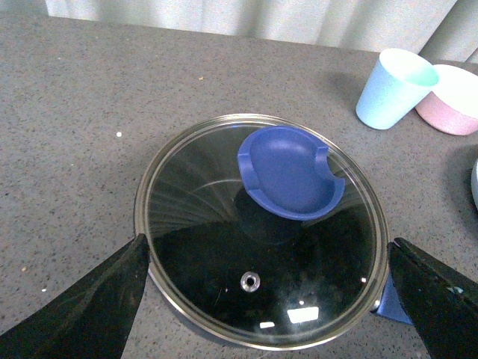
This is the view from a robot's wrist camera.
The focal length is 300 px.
the light blue cup lateral offset - Right by 18.6 centimetres
estimated depth of the light blue cup - 33.6 centimetres
